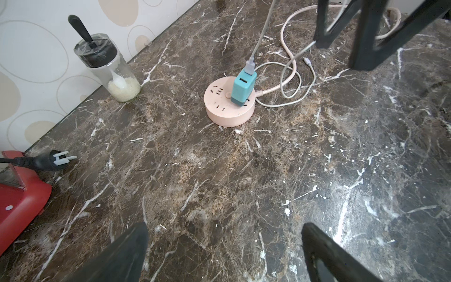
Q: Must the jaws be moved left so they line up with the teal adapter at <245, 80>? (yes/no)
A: no
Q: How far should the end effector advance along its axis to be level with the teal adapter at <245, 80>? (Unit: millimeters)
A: approximately 201 millimeters
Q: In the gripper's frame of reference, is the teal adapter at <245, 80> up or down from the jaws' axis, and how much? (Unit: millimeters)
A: up by 54 millimeters
